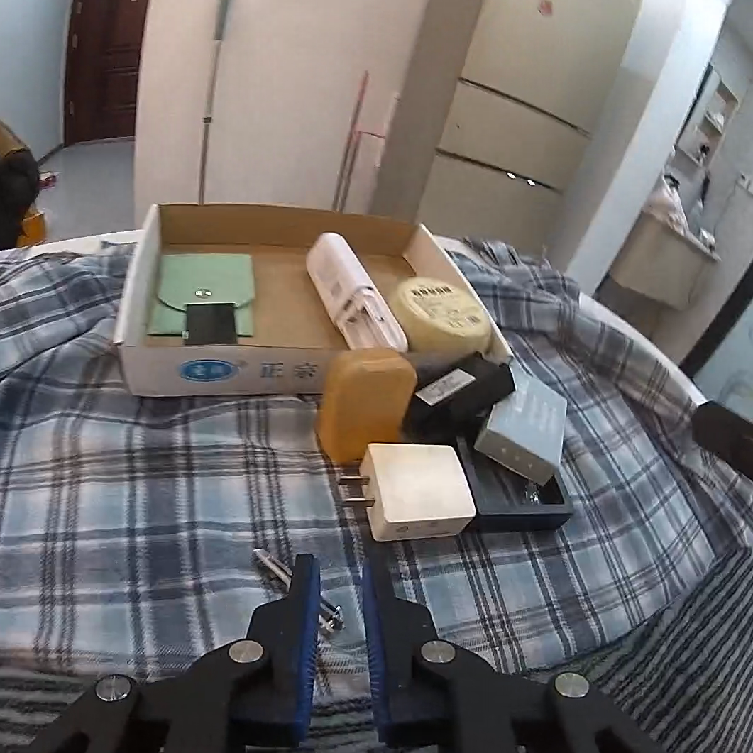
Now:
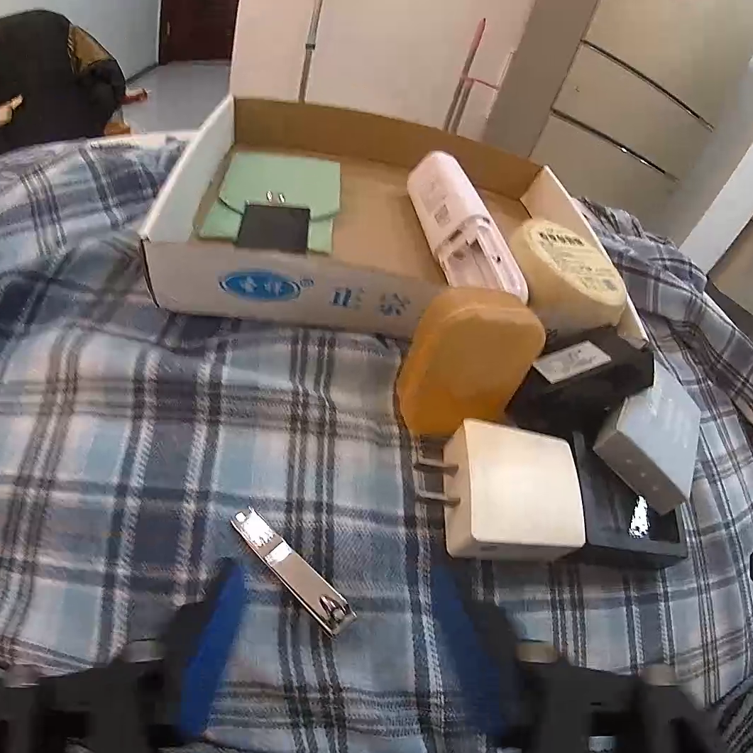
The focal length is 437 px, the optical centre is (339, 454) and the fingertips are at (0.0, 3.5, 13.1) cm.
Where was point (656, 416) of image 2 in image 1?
[521, 412]
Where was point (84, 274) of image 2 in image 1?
[63, 372]
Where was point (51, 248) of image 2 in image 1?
[29, 351]
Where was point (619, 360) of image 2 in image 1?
[482, 377]
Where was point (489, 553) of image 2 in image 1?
[404, 534]
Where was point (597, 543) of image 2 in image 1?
[487, 513]
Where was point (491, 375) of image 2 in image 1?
[383, 409]
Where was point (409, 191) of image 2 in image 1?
[308, 270]
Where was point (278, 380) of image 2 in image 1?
[231, 438]
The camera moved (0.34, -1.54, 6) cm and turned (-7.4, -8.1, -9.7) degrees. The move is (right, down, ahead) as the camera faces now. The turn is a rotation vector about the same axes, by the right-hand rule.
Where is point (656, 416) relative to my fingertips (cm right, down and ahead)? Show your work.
Same point in image 1: (521, 412)
Lens distortion: too large to triangulate
Depth by eye ≈ 15.1 cm
Right of the camera ≈ 13.6 cm
Down from the camera ≈ -1.6 cm
Offset = (right, down, depth) − fingertips = (13.6, -1.6, 15.1) − (0.0, 3.5, 13.1) = (13.6, -5.1, 2.0) cm
Would the fingertips close on that exact spot? no
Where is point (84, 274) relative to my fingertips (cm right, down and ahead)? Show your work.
Same point in image 1: (63, 372)
Lens distortion: large, but it has little effect on this depth
Without the rotation = (63, 372) rotated by (7.4, 8.1, 9.7) degrees = (155, 281)
Parallax in x = 155 − 84 = 71 px
Pixels from centre = 155 − 339 = -184 px
Depth = (focal length × move right − pixels from centre × move ahead) / parallax = (437 × 0.34 − (-184) × 6) / 71 = (148.58 − (-1104)) / 71 = 1252.58 / 71 = 17.6 cm
Right of the camera ≈ -12.6 cm
Down from the camera ≈ -8.9 cm
Offset = (right, down, depth) − fingertips = (-12.6, -8.9, 17.6) − (0.0, 3.5, 13.1) = (-12.6, -12.4, 4.5) cm
Would the fingertips close on that exact spot? no
